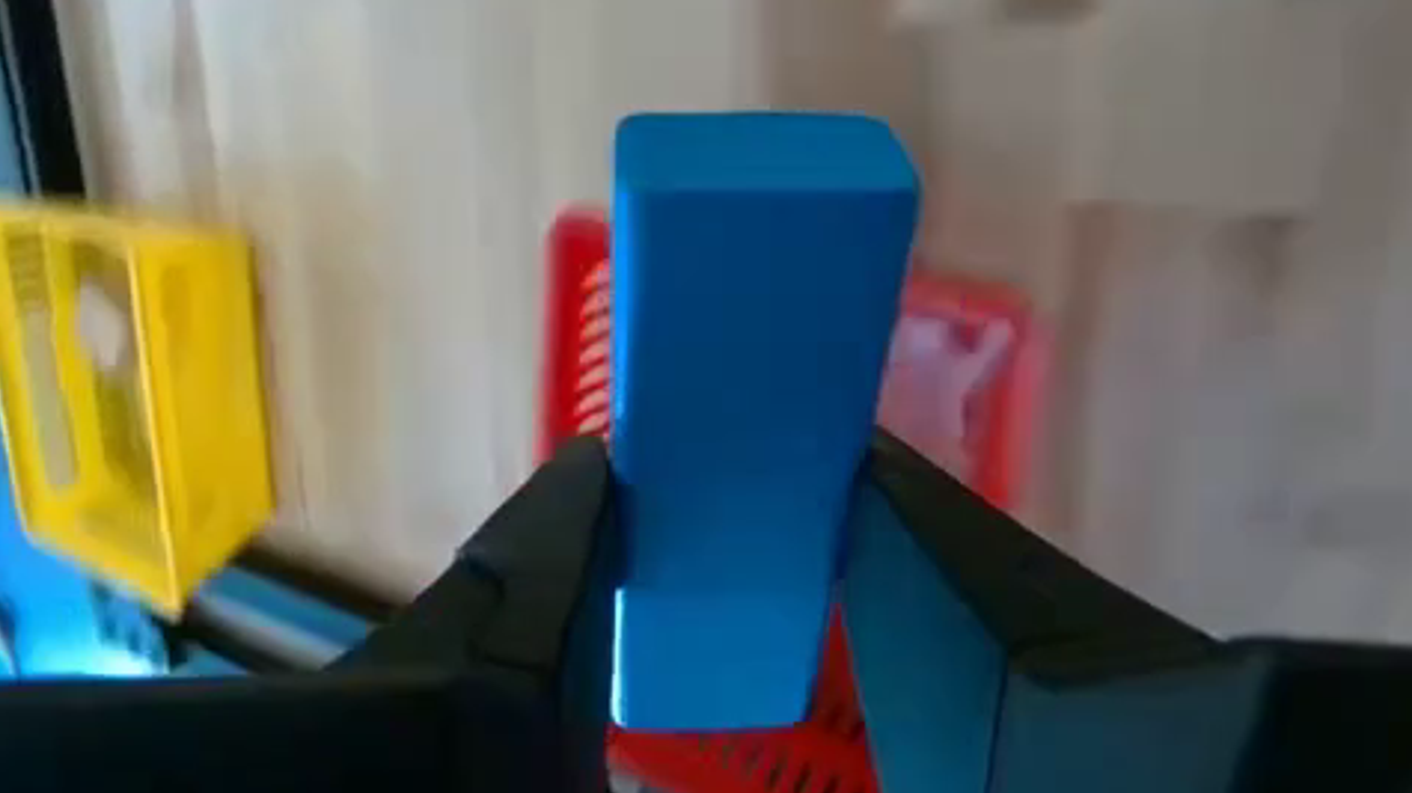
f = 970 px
**Estimate the blue bar block at pixel (762,197)'s real width, not how big it looks in the image. In cm, please.**
2.3 centimetres.

**In this picture, how far from the camera is the blue bar block at pixel (762,197)? In cm, please.**
7.6 centimetres.

